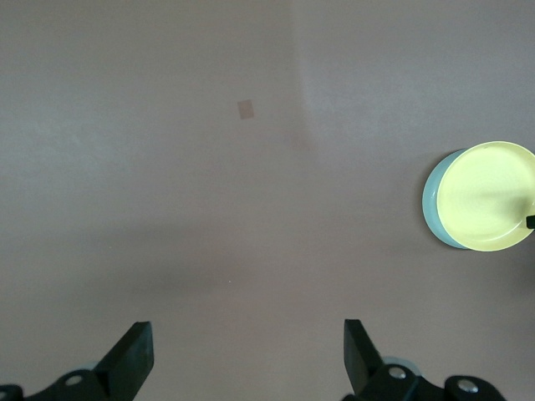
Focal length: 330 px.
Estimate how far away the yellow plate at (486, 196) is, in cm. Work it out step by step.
Real size ≈ 18.5 cm
Opposite edges: (486, 143), (486, 251)
Apparent size = 251 − 143 = 108 px
Depth = focal length × real size / apparent size = 330 × 18.5 / 108 = 56.5 cm
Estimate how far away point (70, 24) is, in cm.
52.8
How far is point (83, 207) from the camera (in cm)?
56.7
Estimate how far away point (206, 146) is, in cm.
55.5
